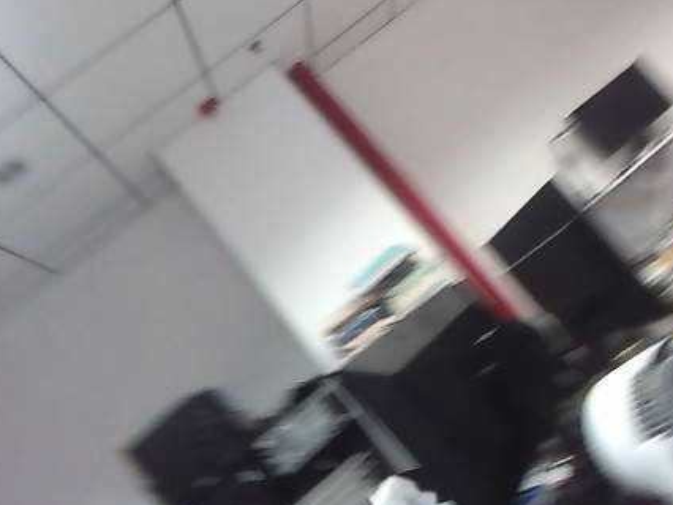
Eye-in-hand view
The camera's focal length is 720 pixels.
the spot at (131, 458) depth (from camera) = 10.2 feet
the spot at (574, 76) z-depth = 12.6 feet
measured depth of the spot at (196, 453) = 10.2 feet
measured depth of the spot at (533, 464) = 4.5 feet
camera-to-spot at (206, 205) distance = 11.0 feet
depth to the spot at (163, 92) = 9.5 feet
